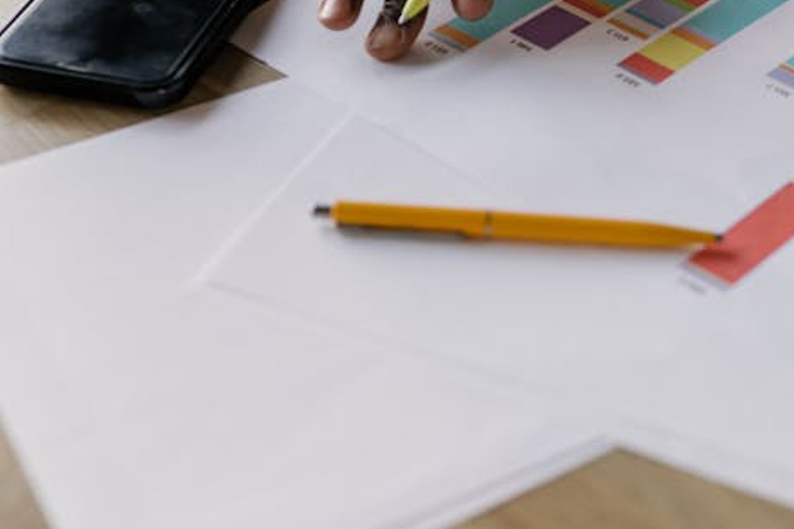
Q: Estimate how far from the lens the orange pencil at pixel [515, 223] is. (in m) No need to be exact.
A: Approx. 0.87 meters.
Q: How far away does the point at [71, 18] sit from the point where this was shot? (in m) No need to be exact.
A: Approx. 0.96 meters.
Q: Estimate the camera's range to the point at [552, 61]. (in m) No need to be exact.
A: Approx. 0.97 meters.
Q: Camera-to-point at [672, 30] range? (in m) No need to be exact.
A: Approx. 0.98 meters.
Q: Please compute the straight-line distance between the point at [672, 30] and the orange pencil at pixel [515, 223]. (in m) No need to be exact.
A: Approx. 0.14 meters.
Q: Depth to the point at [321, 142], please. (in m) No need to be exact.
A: Approx. 0.91 meters.
